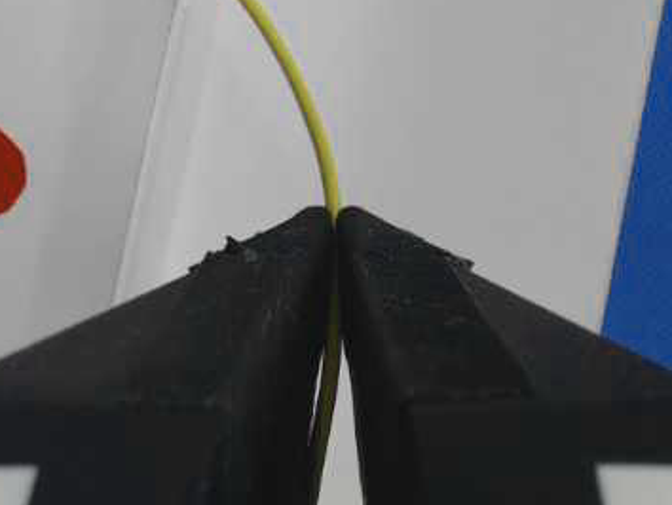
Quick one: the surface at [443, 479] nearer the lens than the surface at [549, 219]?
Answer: Yes
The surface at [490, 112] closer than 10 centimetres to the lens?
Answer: No
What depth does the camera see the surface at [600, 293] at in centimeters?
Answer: Approx. 22.0 centimetres
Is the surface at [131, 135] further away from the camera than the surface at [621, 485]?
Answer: Yes
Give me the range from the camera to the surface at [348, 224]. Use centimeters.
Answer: Approx. 15.3 centimetres
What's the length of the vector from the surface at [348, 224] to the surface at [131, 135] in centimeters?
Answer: Approx. 5.3 centimetres
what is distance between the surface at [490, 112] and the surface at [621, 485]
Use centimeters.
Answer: Approx. 15.0 centimetres
